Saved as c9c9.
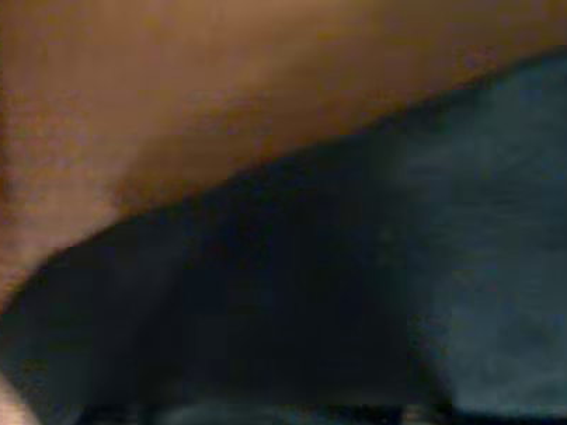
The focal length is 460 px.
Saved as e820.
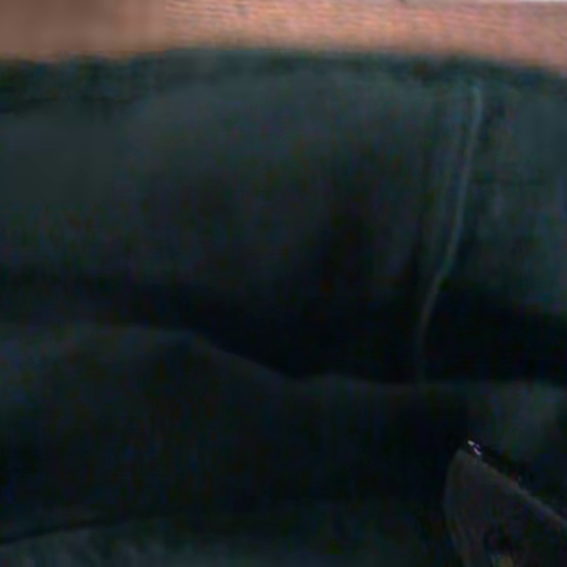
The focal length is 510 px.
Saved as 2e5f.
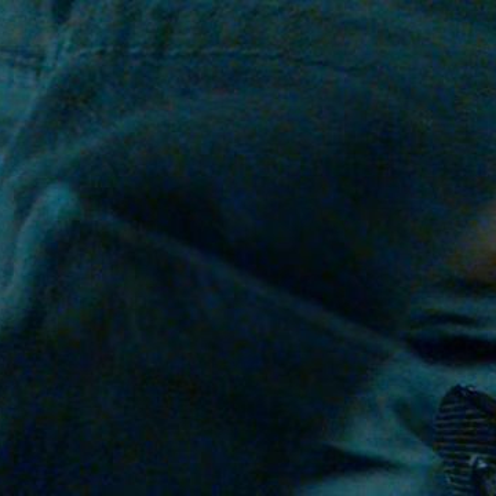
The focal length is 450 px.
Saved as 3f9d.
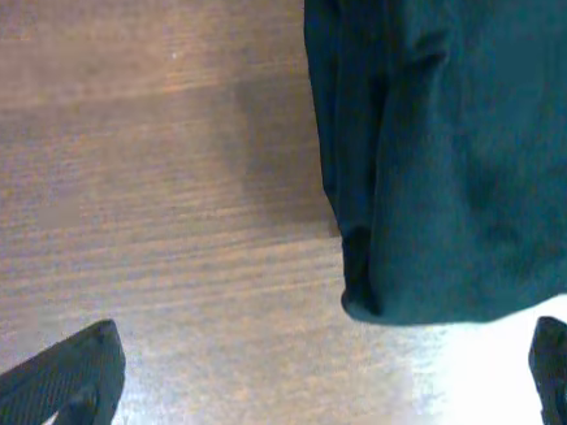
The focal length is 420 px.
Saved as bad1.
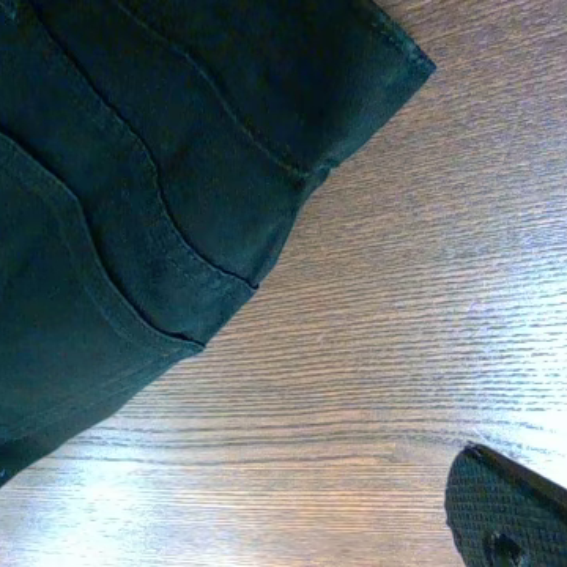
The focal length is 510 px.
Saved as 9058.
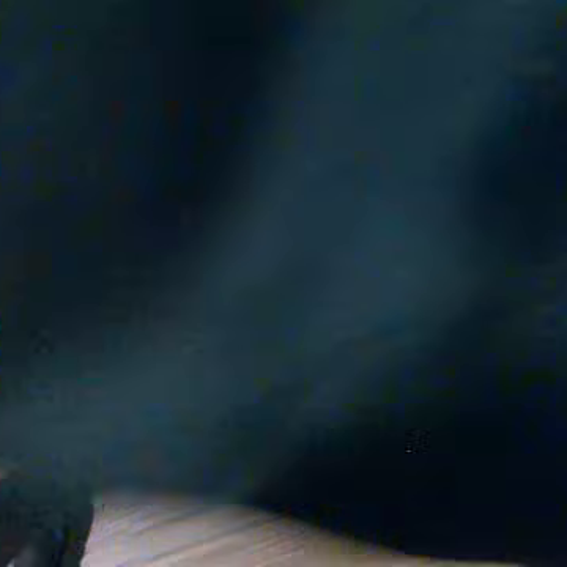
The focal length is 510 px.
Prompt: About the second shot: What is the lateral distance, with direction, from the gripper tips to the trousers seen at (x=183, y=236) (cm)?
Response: left by 0.7

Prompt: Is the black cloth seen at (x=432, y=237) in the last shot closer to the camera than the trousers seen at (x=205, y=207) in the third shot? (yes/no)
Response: yes

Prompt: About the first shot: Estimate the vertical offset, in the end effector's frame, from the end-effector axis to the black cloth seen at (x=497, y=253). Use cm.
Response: up by 2.3

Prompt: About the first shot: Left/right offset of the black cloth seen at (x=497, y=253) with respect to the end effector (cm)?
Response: right by 5.6

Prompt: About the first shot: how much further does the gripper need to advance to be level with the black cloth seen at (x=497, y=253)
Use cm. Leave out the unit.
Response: 2.9

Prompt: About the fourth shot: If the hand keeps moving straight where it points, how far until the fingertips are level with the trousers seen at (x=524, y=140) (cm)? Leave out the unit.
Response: 12.2

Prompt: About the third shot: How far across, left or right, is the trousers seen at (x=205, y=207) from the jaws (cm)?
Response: left by 1.0

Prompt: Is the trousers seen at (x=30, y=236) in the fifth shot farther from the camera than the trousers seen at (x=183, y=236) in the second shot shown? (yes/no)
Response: yes

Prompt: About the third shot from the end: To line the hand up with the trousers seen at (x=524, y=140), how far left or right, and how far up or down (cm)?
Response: right by 9.4, up by 0.6

